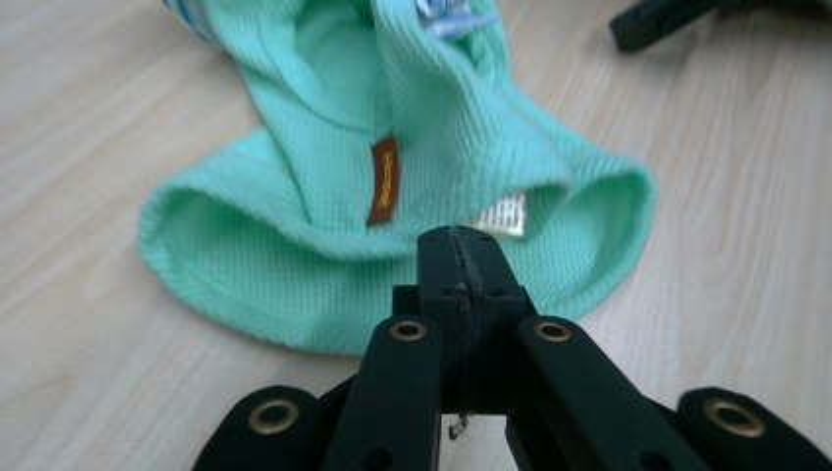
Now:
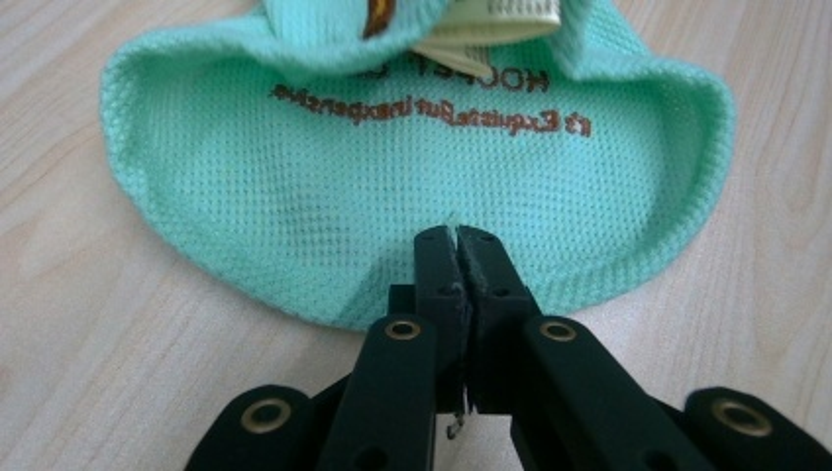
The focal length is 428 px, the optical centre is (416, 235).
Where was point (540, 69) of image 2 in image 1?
hidden
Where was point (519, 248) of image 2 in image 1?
hidden
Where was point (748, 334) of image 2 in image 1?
[675, 353]
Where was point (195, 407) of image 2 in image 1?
[219, 408]
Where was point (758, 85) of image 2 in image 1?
[678, 155]
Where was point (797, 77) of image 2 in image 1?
[709, 149]
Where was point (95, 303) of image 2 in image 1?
[141, 322]
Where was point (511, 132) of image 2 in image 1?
hidden
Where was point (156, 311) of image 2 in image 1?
[190, 329]
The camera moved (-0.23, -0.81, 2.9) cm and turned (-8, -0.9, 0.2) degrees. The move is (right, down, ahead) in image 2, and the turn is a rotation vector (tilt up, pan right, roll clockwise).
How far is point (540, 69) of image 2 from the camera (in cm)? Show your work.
Match in image 1: hidden, so can't triangulate
Depth ≈ 12.0 cm
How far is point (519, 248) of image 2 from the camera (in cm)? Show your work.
Match in image 1: hidden, so can't triangulate
Depth ≈ 10.2 cm
